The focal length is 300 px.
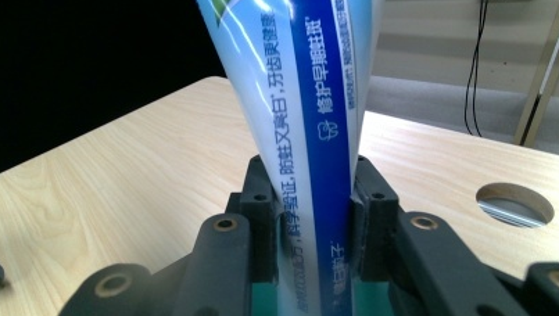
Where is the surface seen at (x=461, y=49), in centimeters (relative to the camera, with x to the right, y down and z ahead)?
(74.7, -44.8, 123.0)

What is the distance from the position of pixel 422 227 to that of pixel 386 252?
13 millimetres

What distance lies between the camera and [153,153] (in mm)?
414

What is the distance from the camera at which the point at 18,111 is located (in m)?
0.83

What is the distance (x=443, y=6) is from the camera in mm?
1186

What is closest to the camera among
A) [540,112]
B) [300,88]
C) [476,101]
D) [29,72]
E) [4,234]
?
[300,88]

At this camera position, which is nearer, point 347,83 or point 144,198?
point 347,83

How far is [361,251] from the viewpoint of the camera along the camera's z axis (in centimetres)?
8.0

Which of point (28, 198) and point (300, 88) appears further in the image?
point (28, 198)

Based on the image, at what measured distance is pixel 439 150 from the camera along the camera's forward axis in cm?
31.1

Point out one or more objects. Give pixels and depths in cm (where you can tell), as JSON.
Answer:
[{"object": "teal mug", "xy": [264, 304]}, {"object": "tube", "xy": [310, 117], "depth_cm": 7.6}]

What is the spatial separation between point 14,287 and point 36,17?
33.21 inches

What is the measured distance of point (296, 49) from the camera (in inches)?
2.81

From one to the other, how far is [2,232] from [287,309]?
0.39 metres

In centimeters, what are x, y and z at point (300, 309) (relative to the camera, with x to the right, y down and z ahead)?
(0.6, 4.5, 9.0)

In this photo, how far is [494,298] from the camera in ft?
0.16

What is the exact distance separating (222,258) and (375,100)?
184.9cm

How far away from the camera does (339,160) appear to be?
79 mm
